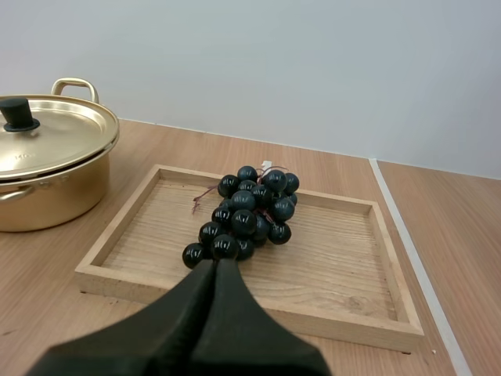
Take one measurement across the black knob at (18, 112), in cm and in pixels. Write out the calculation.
Physical size ≈ 2.9 cm
Endpoints: (15, 98), (23, 131)
Apparent size = √((23 − 15)² + (131 − 98)²) = 34 px
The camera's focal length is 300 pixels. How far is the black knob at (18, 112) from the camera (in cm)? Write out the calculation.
Distance = focal length × physical size ÷ apparent size = 300 × 2.9 ÷ 34 = 25.6 cm
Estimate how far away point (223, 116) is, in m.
0.47
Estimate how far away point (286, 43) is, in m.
0.40
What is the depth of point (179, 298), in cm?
8.0
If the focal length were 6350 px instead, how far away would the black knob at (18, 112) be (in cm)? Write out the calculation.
Distance = focal length × physical size ÷ apparent size = 6350 × 2.9 ÷ 34 = 541.6 cm
